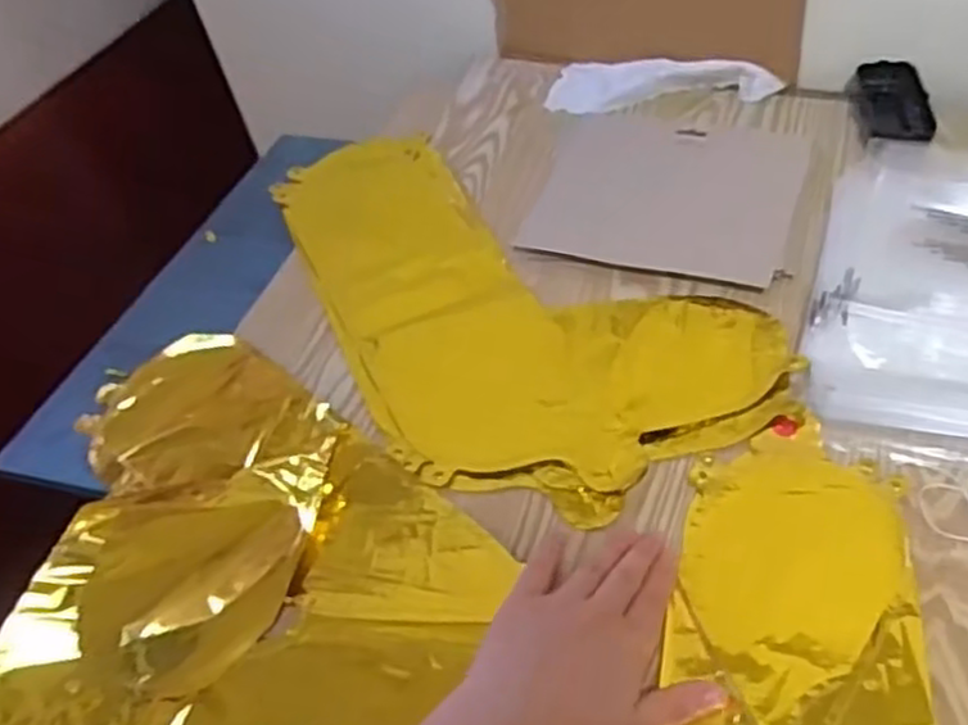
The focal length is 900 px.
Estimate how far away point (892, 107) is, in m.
0.73
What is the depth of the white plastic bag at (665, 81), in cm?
77.3
